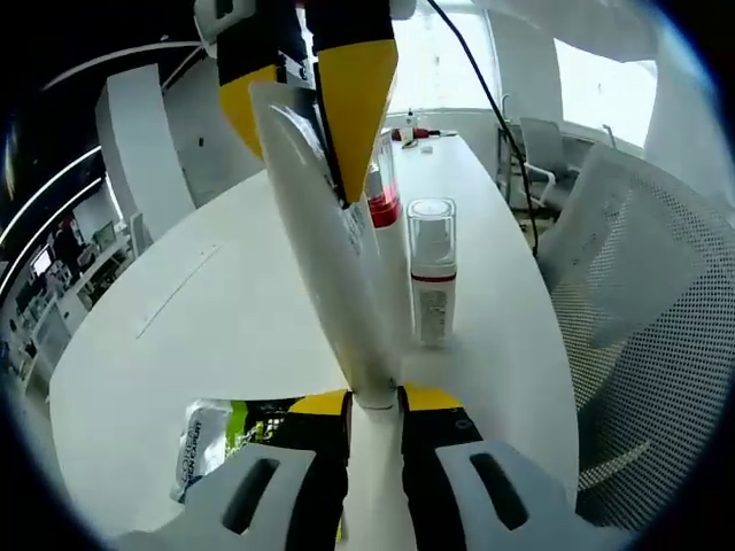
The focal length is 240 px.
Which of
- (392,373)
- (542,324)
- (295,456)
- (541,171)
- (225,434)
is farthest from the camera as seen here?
(541,171)

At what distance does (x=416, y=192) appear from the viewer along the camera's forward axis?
489 mm

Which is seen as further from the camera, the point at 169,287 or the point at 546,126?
the point at 546,126

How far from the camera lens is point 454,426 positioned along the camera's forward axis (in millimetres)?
68

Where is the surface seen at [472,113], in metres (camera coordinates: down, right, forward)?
(-1.461, 0.888, 1.682)

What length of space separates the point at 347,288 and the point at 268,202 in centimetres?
67.1

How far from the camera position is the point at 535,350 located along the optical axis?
17.0 centimetres

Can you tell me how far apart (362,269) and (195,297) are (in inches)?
14.63

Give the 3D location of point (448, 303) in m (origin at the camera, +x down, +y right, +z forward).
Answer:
(0.018, 0.050, 0.156)

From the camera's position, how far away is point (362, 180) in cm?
6.5

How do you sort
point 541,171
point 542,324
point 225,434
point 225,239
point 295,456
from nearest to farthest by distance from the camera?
point 295,456 < point 225,434 < point 542,324 < point 225,239 < point 541,171

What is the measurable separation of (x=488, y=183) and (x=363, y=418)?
1.791 ft

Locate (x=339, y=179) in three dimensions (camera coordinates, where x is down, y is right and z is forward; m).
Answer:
(-0.028, -0.010, 0.065)

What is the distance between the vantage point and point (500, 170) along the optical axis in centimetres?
186.5

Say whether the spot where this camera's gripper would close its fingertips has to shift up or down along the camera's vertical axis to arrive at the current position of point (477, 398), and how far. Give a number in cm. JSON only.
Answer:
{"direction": "down", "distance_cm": 4.0}

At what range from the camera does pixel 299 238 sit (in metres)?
0.066

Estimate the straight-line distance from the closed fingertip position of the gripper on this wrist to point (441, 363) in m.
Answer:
0.086

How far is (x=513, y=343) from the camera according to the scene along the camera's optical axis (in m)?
0.182

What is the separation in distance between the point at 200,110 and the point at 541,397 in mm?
3620

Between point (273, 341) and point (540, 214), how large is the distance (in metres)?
1.799

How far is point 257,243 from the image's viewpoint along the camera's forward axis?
0.422 metres

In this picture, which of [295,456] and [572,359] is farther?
[572,359]

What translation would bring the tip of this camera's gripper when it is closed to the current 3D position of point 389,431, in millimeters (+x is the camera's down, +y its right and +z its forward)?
(58, 14, 23)

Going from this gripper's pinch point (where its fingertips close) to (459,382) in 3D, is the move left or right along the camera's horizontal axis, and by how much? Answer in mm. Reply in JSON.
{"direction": "right", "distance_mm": 70}

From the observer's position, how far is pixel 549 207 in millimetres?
1088

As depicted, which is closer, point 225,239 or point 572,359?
point 572,359

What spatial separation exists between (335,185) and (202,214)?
0.999m
